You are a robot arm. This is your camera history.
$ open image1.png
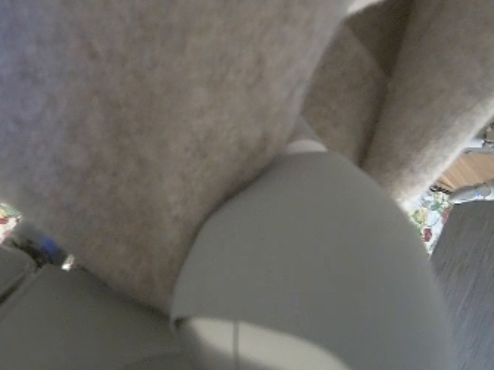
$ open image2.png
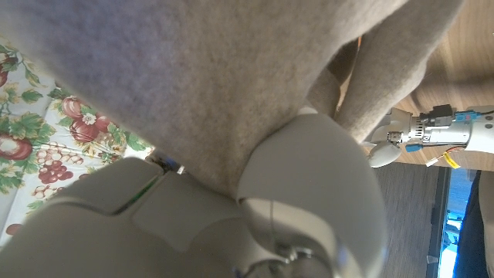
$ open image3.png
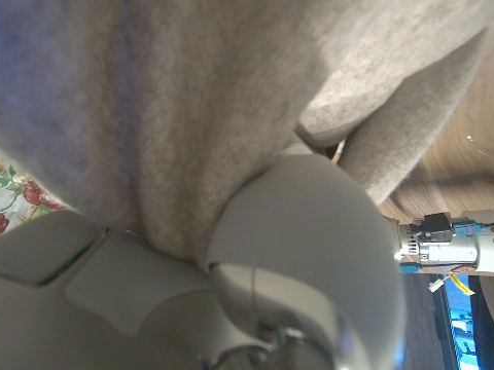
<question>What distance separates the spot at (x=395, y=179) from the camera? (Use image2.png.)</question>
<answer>The camera is 1.54 m from the spot at (x=395, y=179).</answer>
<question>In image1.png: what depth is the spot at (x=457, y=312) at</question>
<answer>The spot at (x=457, y=312) sits about 1.59 m away.</answer>
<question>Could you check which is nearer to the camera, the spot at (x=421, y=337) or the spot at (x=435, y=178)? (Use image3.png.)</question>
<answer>The spot at (x=435, y=178) is closer.</answer>
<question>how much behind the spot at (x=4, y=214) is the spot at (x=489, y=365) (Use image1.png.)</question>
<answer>It's 0.95 m farther away.</answer>
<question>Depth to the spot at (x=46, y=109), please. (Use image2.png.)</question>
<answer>0.46 m from the camera.</answer>
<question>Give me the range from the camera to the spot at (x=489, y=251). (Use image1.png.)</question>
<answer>1.62 m.</answer>
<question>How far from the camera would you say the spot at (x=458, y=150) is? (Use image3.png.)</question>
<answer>Roughly 0.33 m from the viewpoint.</answer>
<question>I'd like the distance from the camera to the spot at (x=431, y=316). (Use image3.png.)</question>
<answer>It's 1.63 m away.</answer>
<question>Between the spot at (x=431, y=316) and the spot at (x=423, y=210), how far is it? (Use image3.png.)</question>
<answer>About 1.63 m apart.</answer>
